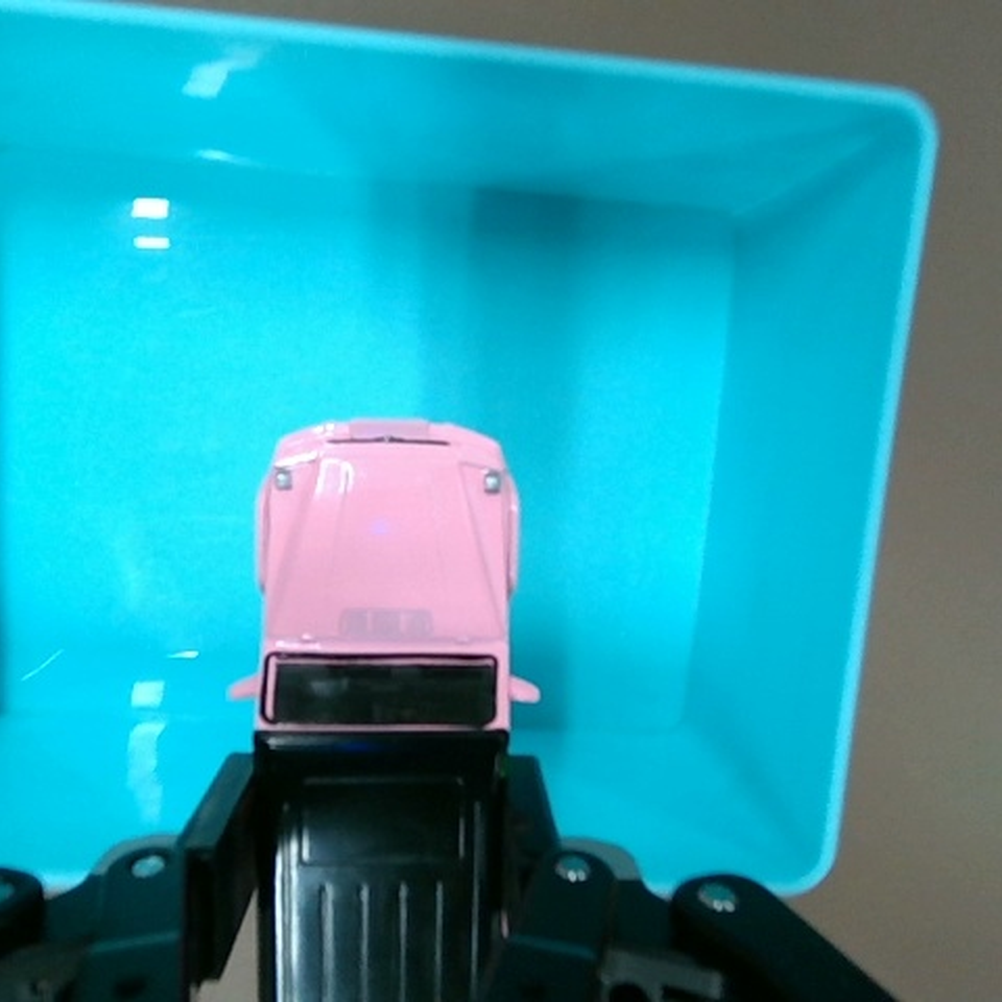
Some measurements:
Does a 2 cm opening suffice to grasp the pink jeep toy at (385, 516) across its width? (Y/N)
N
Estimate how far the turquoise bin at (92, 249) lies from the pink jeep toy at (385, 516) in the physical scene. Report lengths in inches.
8.3 in
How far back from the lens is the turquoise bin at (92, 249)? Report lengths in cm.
30.3 cm
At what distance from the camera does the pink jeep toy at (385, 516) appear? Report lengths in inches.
6.3 in
